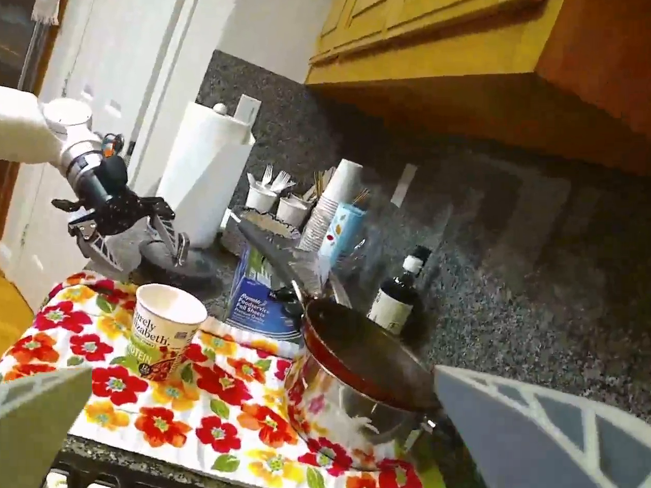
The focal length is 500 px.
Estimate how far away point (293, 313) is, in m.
0.70
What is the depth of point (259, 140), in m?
1.67
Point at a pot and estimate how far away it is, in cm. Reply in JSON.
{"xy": [358, 391], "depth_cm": 55.8}
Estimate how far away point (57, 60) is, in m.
2.21
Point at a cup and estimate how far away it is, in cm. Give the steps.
Pixel: (170, 316)
Endpoints: (135, 361), (180, 290)
Span in pixels = sqrt((180 - 135)^2 + (361 - 290)^2) = 84 px
True span: about 10.6 cm
Distance from the camera = focal length * true span / span in pixels = 500 * 10.6 / 84 = 63.1 cm
